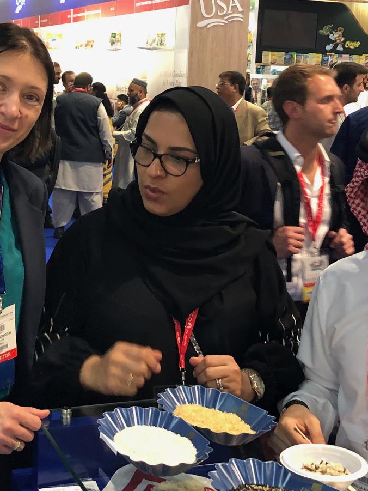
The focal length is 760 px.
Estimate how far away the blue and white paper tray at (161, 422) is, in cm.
142.7
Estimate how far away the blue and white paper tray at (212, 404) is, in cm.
155.8
